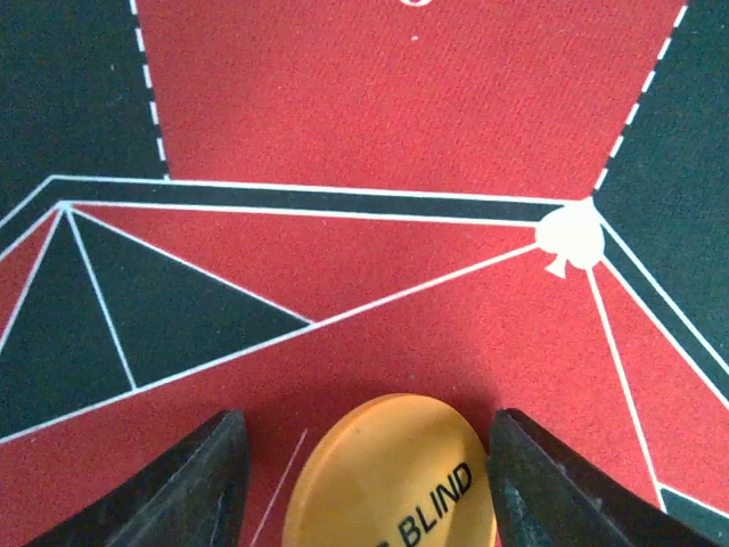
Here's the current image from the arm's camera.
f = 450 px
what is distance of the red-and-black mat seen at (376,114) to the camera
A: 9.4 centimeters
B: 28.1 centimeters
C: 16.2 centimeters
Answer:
A
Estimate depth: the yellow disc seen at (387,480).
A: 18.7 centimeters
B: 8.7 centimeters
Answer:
B
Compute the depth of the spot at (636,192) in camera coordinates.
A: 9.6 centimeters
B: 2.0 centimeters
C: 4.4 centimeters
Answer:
A
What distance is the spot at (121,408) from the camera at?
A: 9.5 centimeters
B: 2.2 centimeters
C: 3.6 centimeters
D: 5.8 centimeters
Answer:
A
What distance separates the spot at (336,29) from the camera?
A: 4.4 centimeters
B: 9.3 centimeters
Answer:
B
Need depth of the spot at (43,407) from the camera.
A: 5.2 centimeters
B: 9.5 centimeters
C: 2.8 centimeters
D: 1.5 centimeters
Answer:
B
